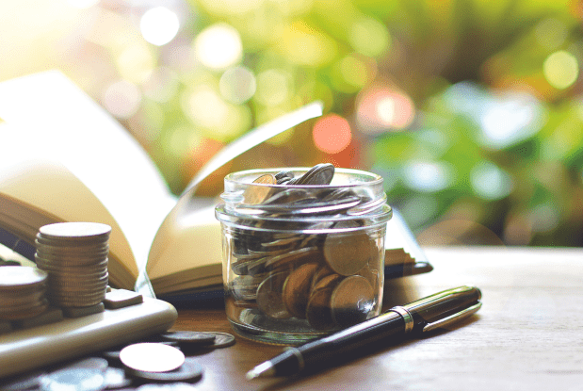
The jar filled with coins has a width of 73 mm.
From the image, the width of the pen barrel at x=353, y=340 is estimated at 11 mm.
The distance between the lens and the jar filled with coins is 313 mm.
Taking its longest dimension, the scattered coin on table at x=171, y=375 measures about 27 mm.
Lengthwise, the coin lying flat at x=76, y=231 comes in at around 27 mm.
